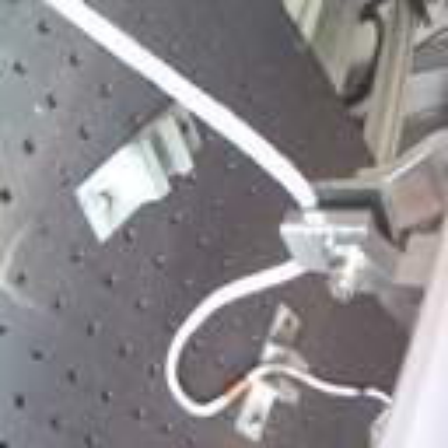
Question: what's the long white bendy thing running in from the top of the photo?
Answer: it looks like a white cable.

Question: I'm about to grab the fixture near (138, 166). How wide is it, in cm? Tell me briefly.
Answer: It's about 3.7 centimetres across.

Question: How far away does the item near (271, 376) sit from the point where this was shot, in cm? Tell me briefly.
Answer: The item near (271, 376) sits about 29.9 centimetres away.

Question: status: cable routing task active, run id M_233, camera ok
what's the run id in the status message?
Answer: it's M_233

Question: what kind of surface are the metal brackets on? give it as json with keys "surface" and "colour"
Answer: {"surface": "board with a grid of small holes", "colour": "dark grey"}

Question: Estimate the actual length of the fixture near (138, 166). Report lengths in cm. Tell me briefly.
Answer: That's around 8.6 centimetres.

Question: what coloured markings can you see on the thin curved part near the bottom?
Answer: there's an orange-red band and a small blue band on it.

